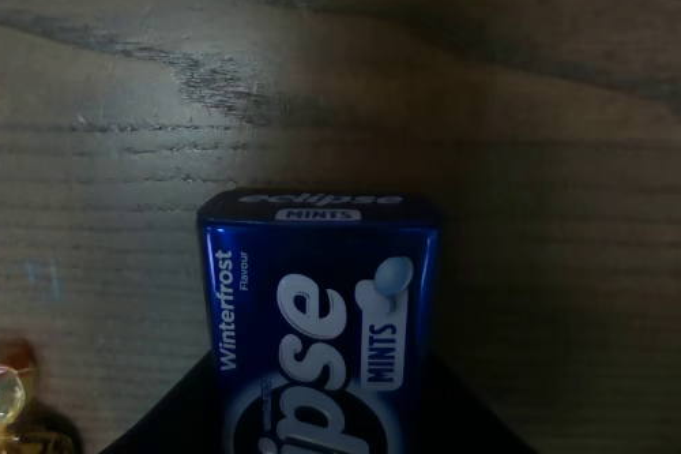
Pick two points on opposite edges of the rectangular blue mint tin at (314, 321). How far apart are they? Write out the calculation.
Physical span ≈ 3.4 cm
Edge pixels: (209, 321), (429, 321)
Span in the image = 429 - 209 = 220 px
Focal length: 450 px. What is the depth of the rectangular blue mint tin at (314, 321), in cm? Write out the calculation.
Depth = focal length * physical span / span in the image = 450 * 3.4 / 220 = 7.0 cm
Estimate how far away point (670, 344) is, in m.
0.095
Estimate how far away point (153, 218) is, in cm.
9.2
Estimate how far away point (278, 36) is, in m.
0.083
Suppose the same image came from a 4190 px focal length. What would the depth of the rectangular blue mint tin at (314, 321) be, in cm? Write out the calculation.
Depth = focal length * physical span / span in the image = 4190 * 3.4 / 220 = 64.8 cm
